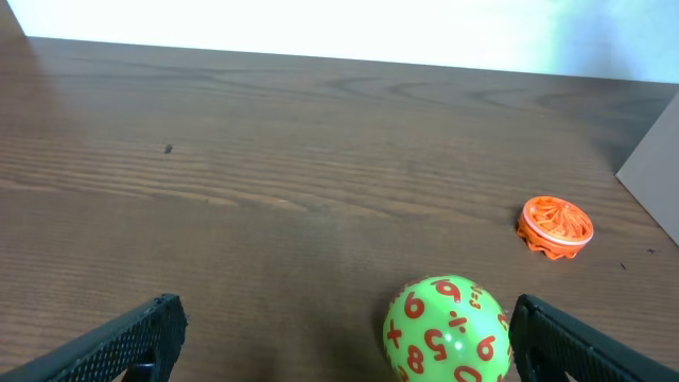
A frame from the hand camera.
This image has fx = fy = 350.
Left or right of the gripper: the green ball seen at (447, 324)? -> Right.
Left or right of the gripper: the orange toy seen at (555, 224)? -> Right.
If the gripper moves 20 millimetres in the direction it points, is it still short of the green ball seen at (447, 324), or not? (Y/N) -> Y.
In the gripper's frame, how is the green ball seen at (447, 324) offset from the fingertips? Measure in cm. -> 4.9 centimetres right, 5.2 centimetres down and 4.4 centimetres forward.
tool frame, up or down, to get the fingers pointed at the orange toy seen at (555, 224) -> Down.
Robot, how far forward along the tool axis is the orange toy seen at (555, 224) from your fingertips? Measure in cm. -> 15.8 centimetres.
